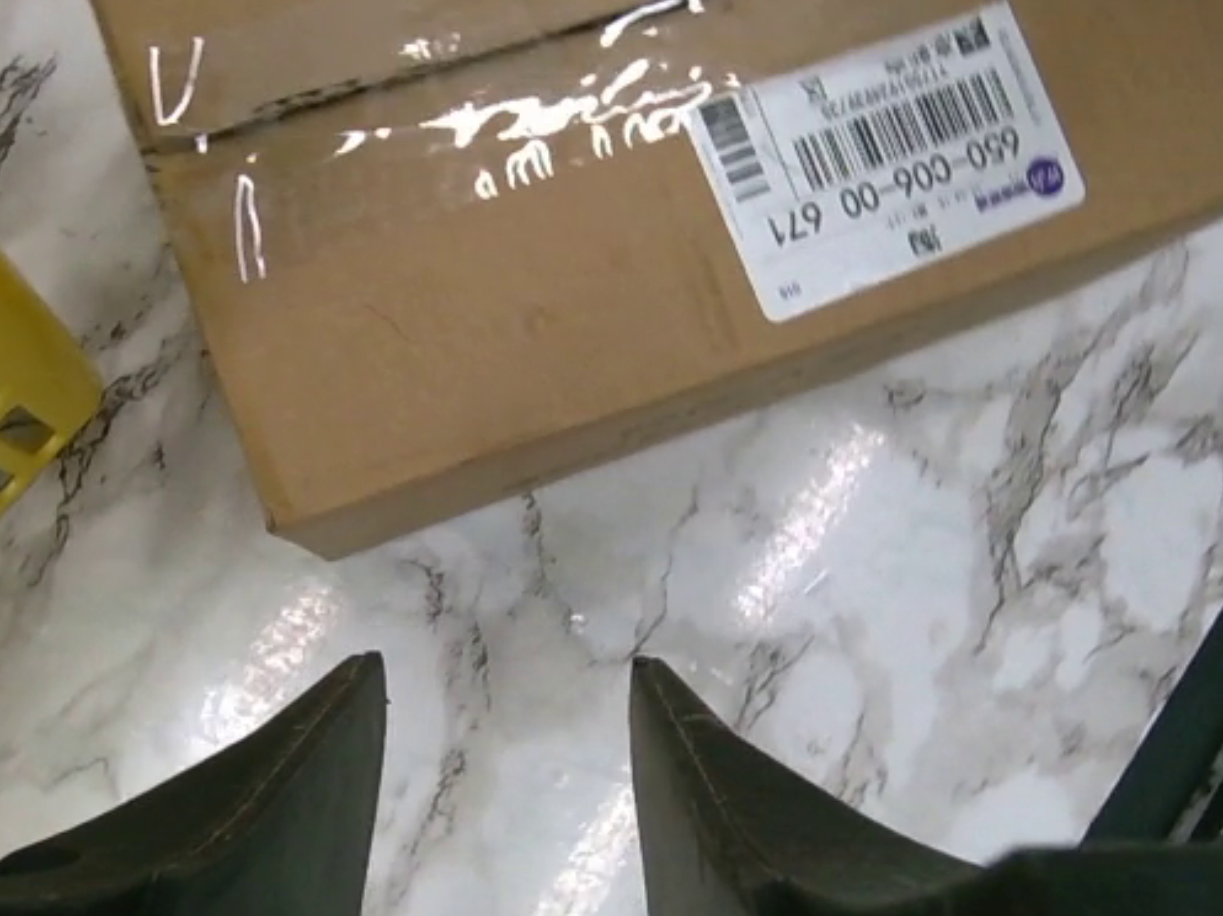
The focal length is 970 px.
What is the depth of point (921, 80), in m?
0.192
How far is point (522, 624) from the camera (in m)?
0.274
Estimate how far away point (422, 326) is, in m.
0.179
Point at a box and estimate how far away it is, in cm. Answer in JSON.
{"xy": [471, 225], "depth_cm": 18.1}
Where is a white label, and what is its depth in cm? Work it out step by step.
Pixel: (864, 166)
Edges: (848, 57), (928, 262)
Size in pixels = √((928 − 848)² + (262 − 57)²) = 220 px
Physical size ≈ 4.4 cm
Depth = focal length × physical size / size in pixels = 970 × 4.4 / 220 = 19.4 cm
